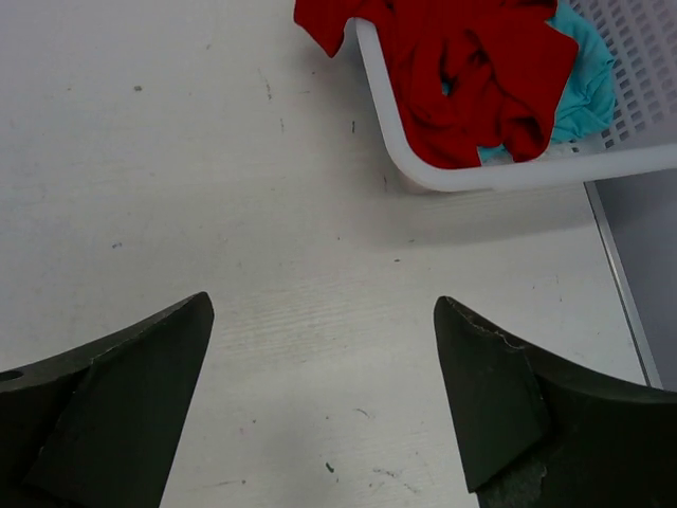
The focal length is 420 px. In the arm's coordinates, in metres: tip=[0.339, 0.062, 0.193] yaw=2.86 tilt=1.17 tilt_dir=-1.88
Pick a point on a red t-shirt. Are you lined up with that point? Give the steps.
Red t-shirt: at (465, 74)
Spot straight below the gripper: (310, 344)
Gap right in the picture: about 0.122 m
Gap up in the picture: about 0.220 m
Picture right, in the arm's axes = (cos(yaw), sin(yaw)) = (cos(2.86), sin(2.86)) = (-0.961, 0.278)
Picture up, in the arm's axes = (-sin(yaw), cos(yaw)) = (-0.278, -0.961)
Move = gap right * picture right + gap up * picture up = 0.122 * (-0.961, 0.278) + 0.220 * (-0.278, -0.961) = (-0.178, -0.178) m
Target = tip + move = (0.339, 0.062) + (-0.178, -0.178) = (0.161, -0.116) m
Length of the move = sqrt((-0.178)^2 + (-0.178)^2) = 0.252 m
Lined up (within 0.02 m)? 0.252 >= 0.02, so no
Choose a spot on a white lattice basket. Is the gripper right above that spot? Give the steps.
White lattice basket: at (508, 175)
Spot straight below the gripper: (310, 344)
Gap right in the picture: about 0.114 m
Gap up in the picture: about 0.094 m
Picture right, in the arm's axes = (cos(yaw), sin(yaw)) = (cos(2.86), sin(2.86)) = (-0.961, 0.278)
Picture up, in the arm's axes = (-sin(yaw), cos(yaw)) = (-0.278, -0.961)
Move = gap right * picture right + gap up * picture up = 0.114 * (-0.961, 0.278) + 0.094 * (-0.278, -0.961) = (-0.136, -0.059) m
Target = tip + move = (0.339, 0.062) + (-0.136, -0.059) = (0.203, 0.003) m
Length of the move = sqrt((-0.136)^2 + (-0.059)^2) = 0.148 m
Lined up (within 0.02 m)? 0.148 >= 0.02, so no
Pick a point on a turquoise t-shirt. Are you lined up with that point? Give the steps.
Turquoise t-shirt: at (592, 85)
Spot straight below the gripper: (310, 344)
Gap right in the picture: about 0.241 m
Gap up in the picture: about 0.226 m
Picture right, in the arm's axes = (cos(yaw), sin(yaw)) = (cos(2.86), sin(2.86)) = (-0.961, 0.278)
Picture up, in the arm's axes = (-sin(yaw), cos(yaw)) = (-0.278, -0.961)
Move = gap right * picture right + gap up * picture up = 0.241 * (-0.961, 0.278) + 0.226 * (-0.278, -0.961) = (-0.294, -0.150) m
Target = tip + move = (0.339, 0.062) + (-0.294, -0.150) = (0.045, -0.088) m
Length of the move = sqrt((-0.294)^2 + (-0.150)^2) = 0.330 m
Lined up (within 0.02 m)? 0.330 >= 0.02, so no
